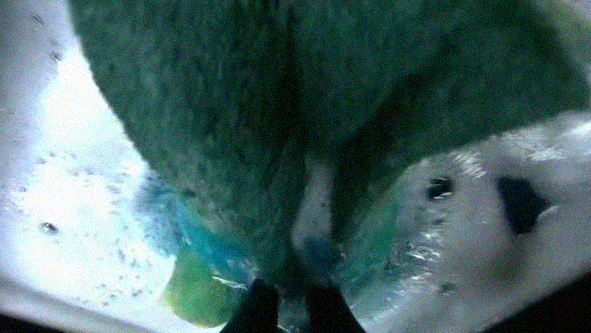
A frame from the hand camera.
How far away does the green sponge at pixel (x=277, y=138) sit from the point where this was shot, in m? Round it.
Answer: 0.07 m
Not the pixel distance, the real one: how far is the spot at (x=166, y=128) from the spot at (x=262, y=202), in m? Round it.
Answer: 0.03 m
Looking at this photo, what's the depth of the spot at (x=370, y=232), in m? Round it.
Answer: 0.08 m
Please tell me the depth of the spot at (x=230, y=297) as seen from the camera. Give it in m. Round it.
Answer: 0.09 m
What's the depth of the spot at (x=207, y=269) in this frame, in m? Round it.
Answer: 0.09 m
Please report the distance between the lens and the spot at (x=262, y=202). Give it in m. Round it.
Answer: 0.08 m
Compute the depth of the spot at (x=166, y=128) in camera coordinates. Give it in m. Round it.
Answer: 0.07 m
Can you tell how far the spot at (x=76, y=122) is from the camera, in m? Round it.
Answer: 0.08 m
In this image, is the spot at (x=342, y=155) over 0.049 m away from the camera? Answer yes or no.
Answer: Yes
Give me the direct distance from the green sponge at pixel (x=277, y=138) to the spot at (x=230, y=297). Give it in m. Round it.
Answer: 0.05 m
